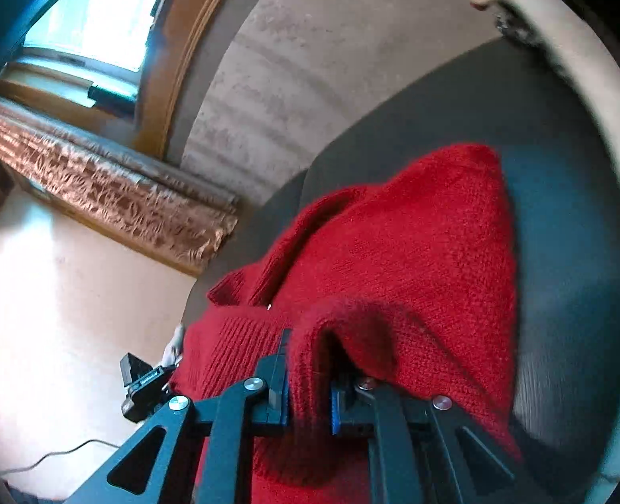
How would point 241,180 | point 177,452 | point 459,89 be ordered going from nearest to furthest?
point 177,452 → point 459,89 → point 241,180

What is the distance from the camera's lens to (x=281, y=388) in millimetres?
75

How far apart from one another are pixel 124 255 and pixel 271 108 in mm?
1761

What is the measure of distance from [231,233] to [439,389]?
27.06 inches

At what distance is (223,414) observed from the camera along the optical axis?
0.058 m

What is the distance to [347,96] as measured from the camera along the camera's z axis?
400mm

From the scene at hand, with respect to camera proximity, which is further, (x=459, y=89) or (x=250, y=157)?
(x=250, y=157)

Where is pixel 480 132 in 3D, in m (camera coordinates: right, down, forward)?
(0.131, -0.096, 0.139)

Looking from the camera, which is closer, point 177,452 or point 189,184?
point 177,452

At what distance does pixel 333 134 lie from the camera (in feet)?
1.611

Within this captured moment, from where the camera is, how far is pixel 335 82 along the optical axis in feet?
1.241

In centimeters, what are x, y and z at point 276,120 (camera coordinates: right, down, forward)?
(-7.3, -29.3, 48.6)

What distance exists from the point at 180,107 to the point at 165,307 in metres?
1.609

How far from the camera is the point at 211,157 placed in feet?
2.013

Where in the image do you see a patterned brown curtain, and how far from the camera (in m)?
(110, 179), 0.501 m

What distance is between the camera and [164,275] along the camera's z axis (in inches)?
66.75

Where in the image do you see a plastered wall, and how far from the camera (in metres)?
(294, 84), 0.394 metres

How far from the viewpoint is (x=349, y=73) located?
1.156ft

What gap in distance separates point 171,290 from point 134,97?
1.580 metres
